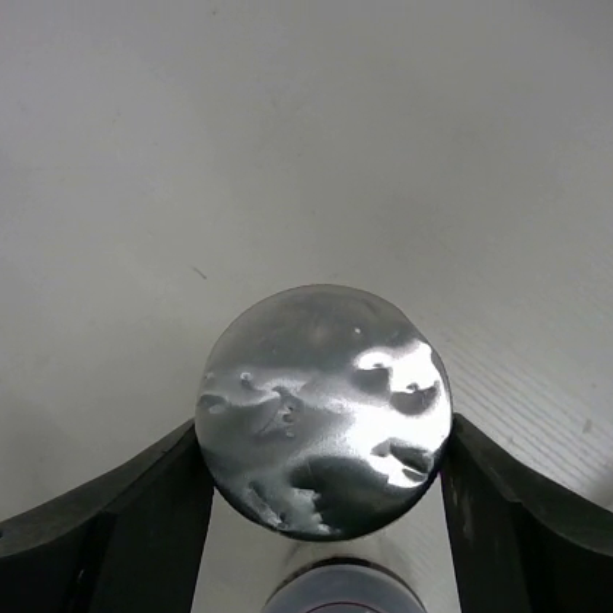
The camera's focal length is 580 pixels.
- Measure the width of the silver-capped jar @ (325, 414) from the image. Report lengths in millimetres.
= 54
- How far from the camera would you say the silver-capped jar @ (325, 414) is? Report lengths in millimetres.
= 123
